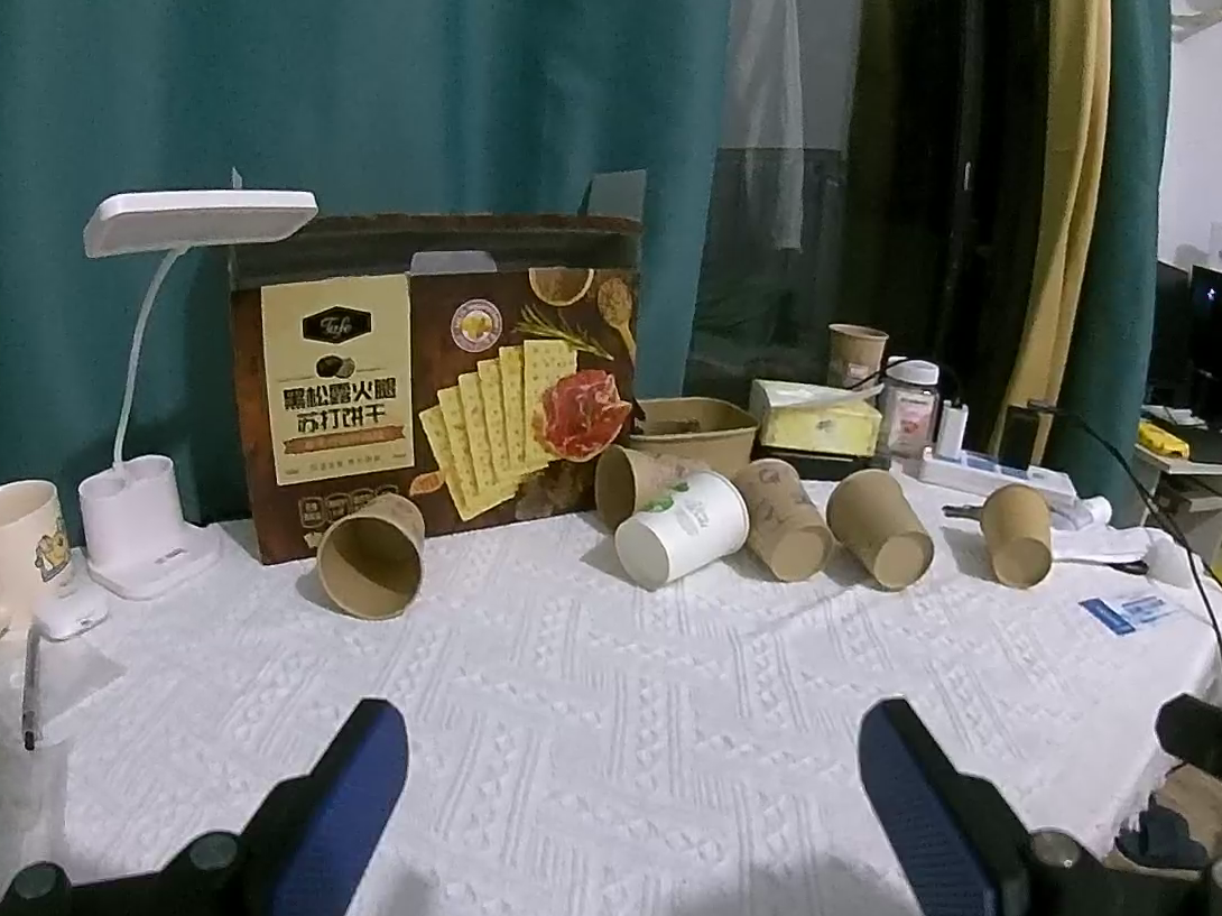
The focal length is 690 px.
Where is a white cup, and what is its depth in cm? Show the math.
Location: (696, 524)
Endpoints: (620, 559), (742, 497)
Size in pixels = √((742 − 620)² + (559 − 497)²) = 137 px
Physical size ≈ 10.4 cm
Distance = focal length × physical size / size in pixels = 690 × 10.4 / 137 = 52.4 cm
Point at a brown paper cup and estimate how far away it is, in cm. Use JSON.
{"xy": [871, 514], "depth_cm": 52.3}
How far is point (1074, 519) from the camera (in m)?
0.623
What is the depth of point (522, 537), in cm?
57.2
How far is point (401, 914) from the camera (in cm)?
24.5
